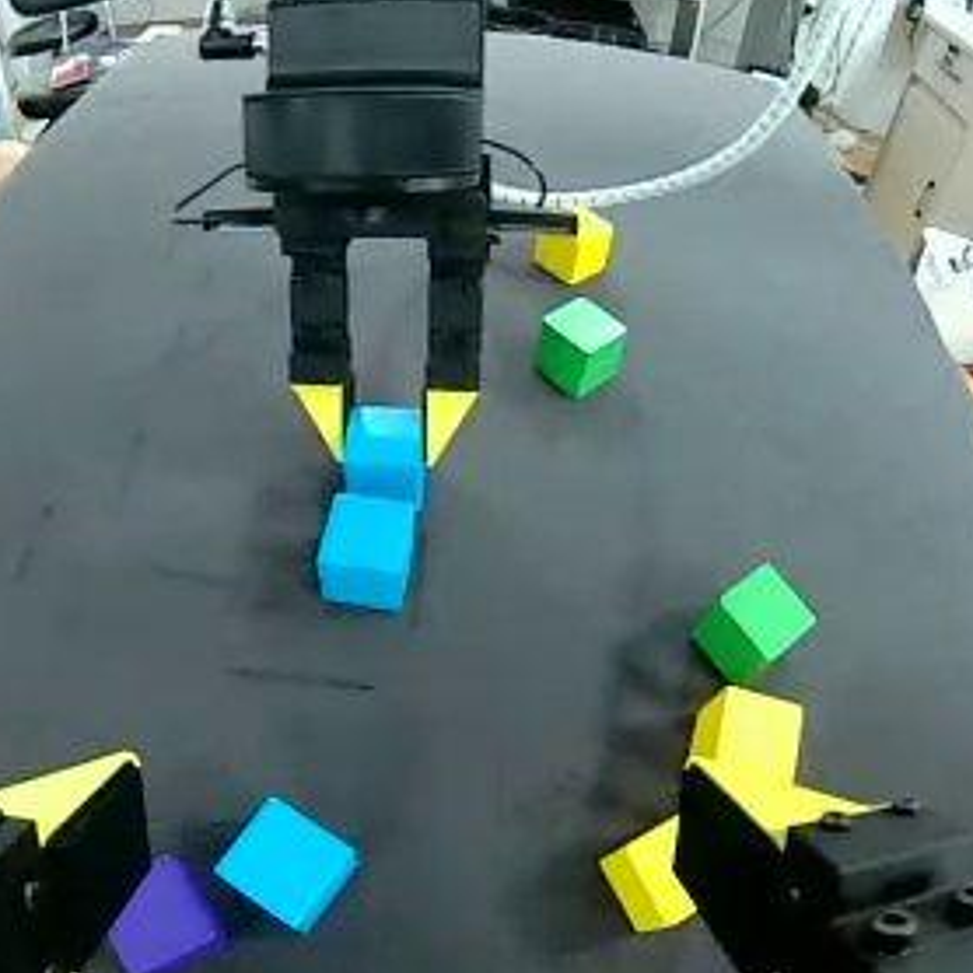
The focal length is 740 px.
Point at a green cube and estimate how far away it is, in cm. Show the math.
Position in the image: (579, 341)
Edge pixels: (550, 383), (607, 312)
Apparent size = sqrt((607 - 550)^2 + (383 - 312)^2) = 91 px
True size: about 4.3 cm
Depth = focal length * true size / apparent size = 740 * 4.3 / 91 = 35.0 cm
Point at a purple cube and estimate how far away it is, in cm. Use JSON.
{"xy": [169, 929], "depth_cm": 17.9}
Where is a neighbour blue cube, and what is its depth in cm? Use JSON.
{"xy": [386, 463], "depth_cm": 28.1}
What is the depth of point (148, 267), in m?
0.398
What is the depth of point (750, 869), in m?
0.075
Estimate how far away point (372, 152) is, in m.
0.174
